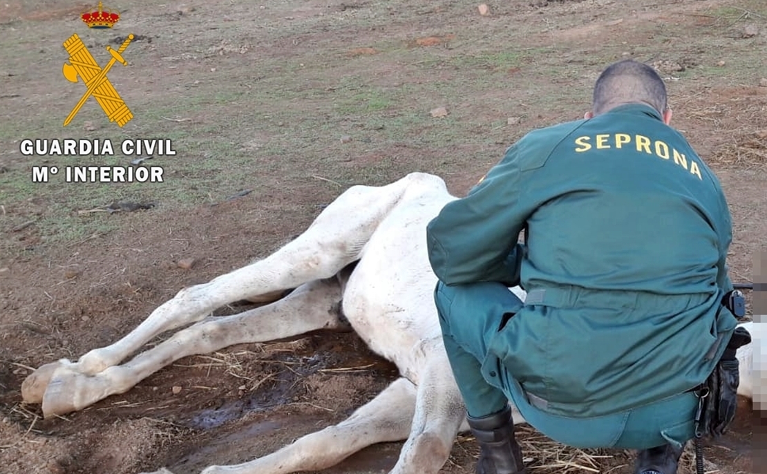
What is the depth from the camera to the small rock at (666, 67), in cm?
835.9
